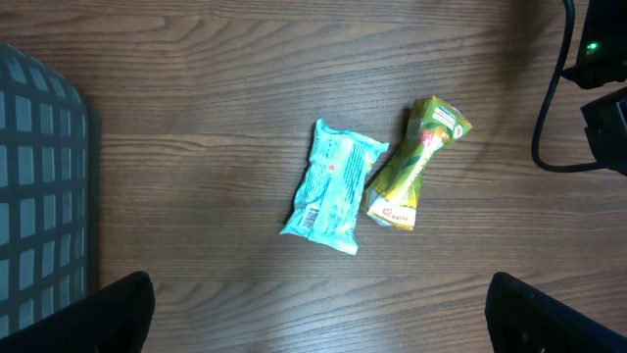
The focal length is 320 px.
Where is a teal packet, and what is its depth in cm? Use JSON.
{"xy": [345, 153], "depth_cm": 32.6}
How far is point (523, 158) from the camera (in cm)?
36.8
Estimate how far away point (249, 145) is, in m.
0.347
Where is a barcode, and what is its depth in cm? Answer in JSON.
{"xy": [312, 211], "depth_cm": 32.8}
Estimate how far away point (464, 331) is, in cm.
37.6
